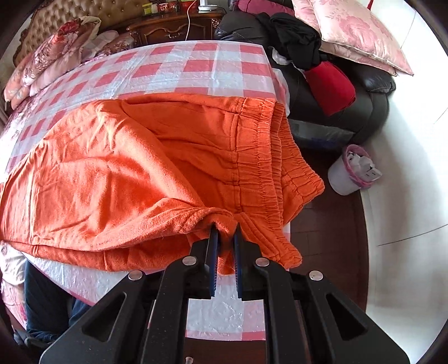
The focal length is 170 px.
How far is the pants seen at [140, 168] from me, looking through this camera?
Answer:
15.2cm
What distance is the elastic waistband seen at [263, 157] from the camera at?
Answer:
16.8cm
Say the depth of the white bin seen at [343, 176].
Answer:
74.5cm
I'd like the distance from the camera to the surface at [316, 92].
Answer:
50.1cm
